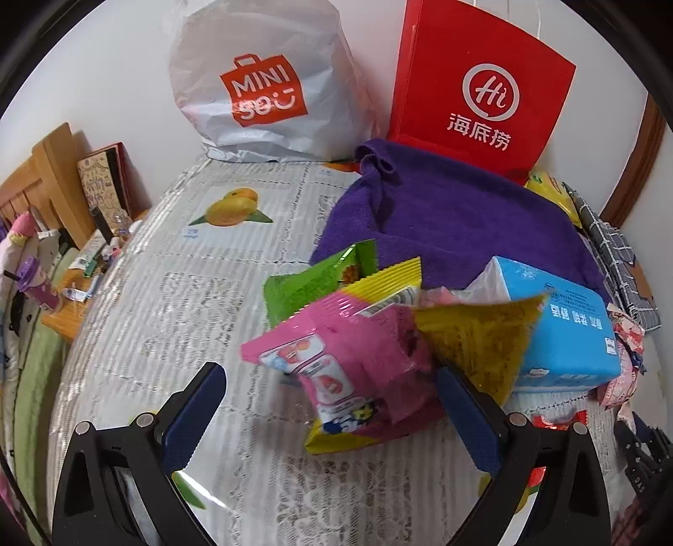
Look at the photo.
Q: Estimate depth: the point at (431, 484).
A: 116 mm, roughly.
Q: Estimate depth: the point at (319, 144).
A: 286 mm, roughly.
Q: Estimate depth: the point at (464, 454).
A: 127 mm, roughly.
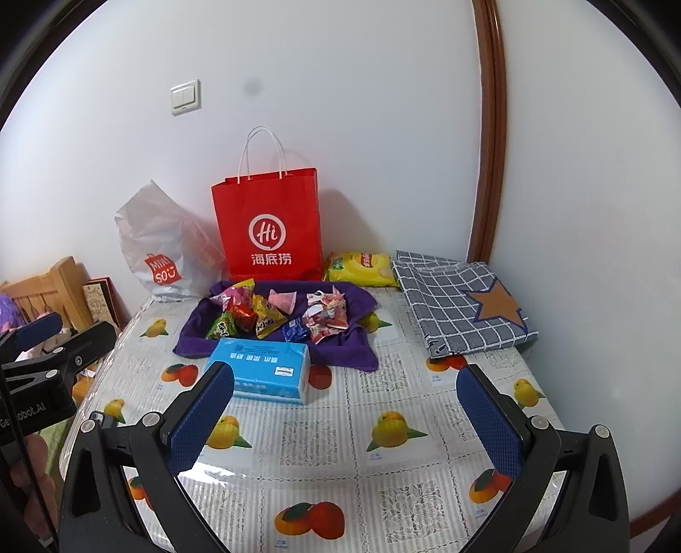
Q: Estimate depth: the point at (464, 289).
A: 589 mm, roughly.
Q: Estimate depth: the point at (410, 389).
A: 385 mm, roughly.
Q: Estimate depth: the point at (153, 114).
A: 436 mm, roughly.
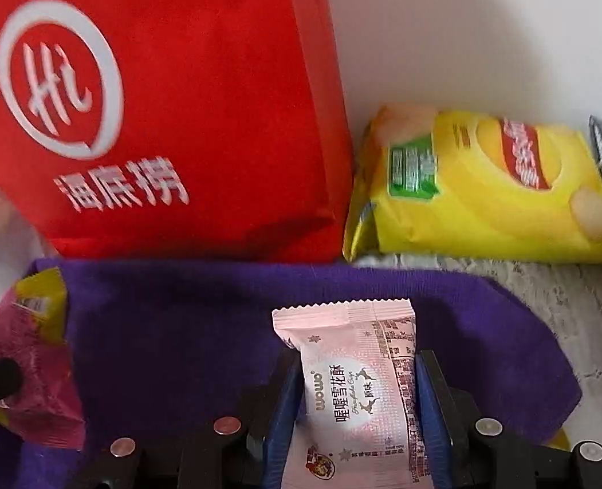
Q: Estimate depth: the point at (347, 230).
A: 186 mm, roughly.
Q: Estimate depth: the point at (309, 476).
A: 91 mm, roughly.
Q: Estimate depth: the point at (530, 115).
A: 226 mm, roughly.
